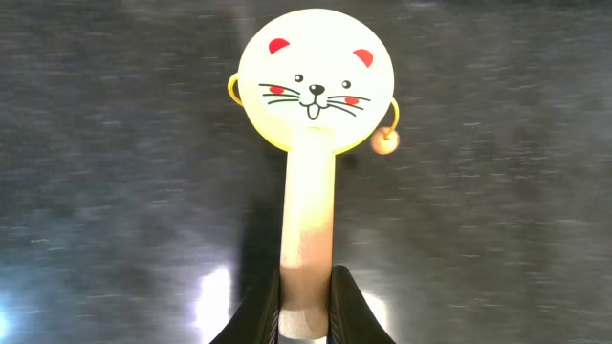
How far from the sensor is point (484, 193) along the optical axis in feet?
0.57

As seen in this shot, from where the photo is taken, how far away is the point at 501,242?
17.1 cm

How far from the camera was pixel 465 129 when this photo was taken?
0.576 ft

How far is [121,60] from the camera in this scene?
0.17 m

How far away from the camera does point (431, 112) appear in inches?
6.90

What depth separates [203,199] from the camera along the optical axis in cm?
16.2

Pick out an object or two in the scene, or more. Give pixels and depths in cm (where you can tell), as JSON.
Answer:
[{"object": "round cat-faced wooden rattle drum", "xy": [313, 86]}, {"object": "small wooden bead", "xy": [384, 141], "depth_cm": 17.1}]

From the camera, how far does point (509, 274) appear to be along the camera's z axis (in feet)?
0.56

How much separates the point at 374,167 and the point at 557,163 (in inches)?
4.20

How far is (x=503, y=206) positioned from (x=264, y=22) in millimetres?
168

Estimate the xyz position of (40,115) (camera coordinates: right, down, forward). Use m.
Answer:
(-0.135, -0.031, 0.159)

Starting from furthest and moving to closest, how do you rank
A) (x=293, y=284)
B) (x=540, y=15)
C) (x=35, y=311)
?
(x=540, y=15) > (x=35, y=311) > (x=293, y=284)

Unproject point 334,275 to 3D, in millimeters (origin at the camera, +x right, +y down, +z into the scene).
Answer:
(8, 27, 85)

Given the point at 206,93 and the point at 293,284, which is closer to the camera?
the point at 293,284

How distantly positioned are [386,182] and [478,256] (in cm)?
6.4

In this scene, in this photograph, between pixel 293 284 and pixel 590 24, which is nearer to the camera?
pixel 293 284

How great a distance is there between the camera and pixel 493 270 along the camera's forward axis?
0.17 m

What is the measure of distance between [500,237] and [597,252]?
0.186 ft
